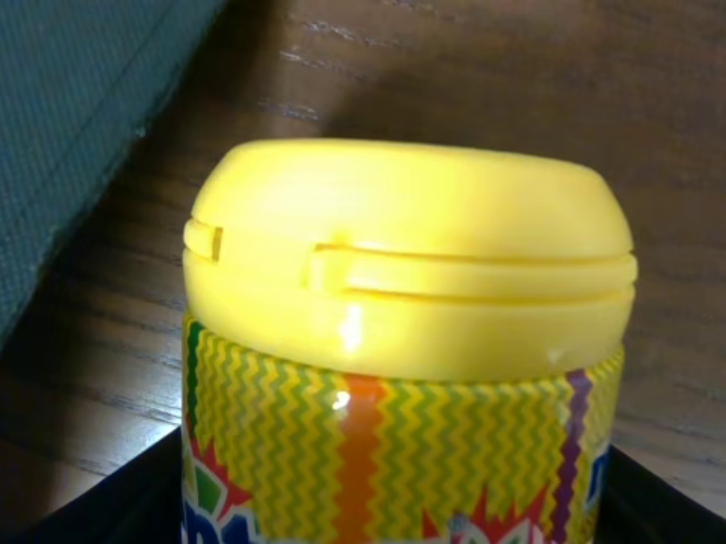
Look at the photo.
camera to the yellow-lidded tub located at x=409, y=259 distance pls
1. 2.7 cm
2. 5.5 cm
2.
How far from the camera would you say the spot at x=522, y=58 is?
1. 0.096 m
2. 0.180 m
1.
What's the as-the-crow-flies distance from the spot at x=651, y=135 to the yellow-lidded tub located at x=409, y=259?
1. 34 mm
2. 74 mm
2.
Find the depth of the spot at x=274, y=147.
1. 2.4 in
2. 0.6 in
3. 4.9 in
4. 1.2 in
1.
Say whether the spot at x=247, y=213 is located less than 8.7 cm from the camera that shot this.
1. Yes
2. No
1.
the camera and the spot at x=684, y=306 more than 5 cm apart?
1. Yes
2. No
1.
